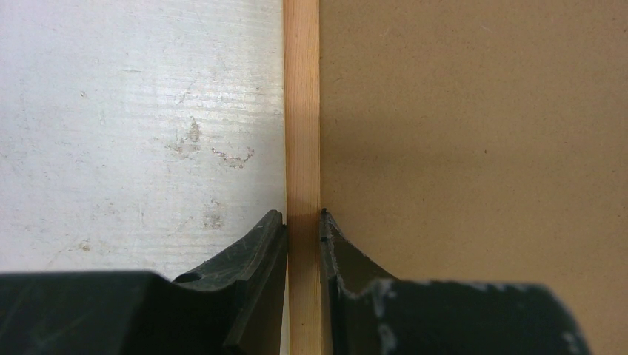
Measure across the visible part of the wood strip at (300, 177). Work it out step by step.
Actual size ≈ 1.5 cm
Opposite edges: (286, 177), (319, 177)
Size in pixels = 319 - 286 = 33 px
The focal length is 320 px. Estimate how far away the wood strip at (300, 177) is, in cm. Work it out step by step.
Distance = focal length · actual size / size in pixels = 320 · 1.5 / 33 = 14.5 cm
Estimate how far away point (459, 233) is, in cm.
16.0
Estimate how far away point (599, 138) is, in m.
0.160
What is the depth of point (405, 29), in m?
0.143
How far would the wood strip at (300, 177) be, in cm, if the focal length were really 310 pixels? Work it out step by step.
Distance = focal length · actual size / size in pixels = 310 · 1.5 / 33 = 14.1 cm
